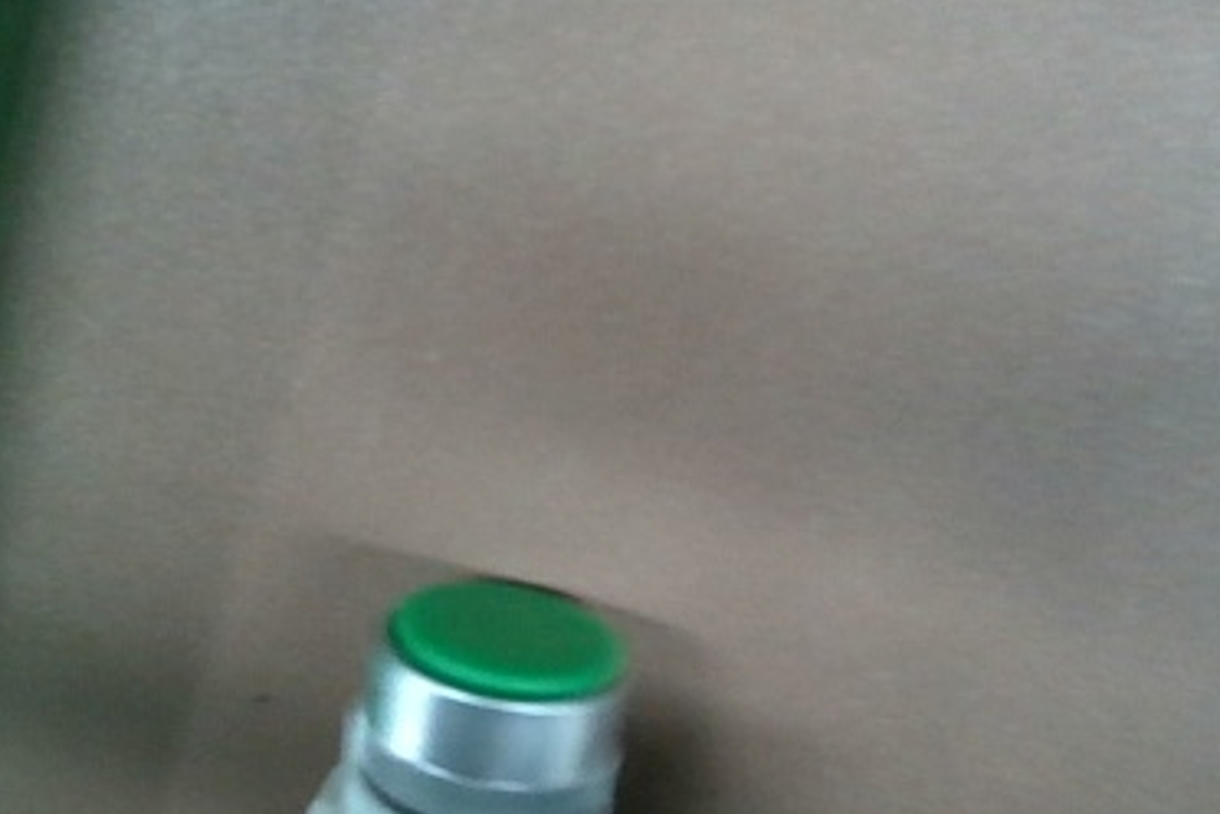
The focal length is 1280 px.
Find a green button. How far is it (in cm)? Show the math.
Location: (496, 638)
Edge pixels: (388, 623), (625, 657)
Span in pixels = √((625 - 388)² + (657 - 623)²) = 239 px
True span ≈ 2.5 cm
Distance = focal length · true span / span in pixels = 1280 · 2.5 / 239 = 13.4 cm
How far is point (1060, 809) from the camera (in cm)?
14.2
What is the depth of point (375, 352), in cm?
13.7
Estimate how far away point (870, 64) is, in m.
0.121
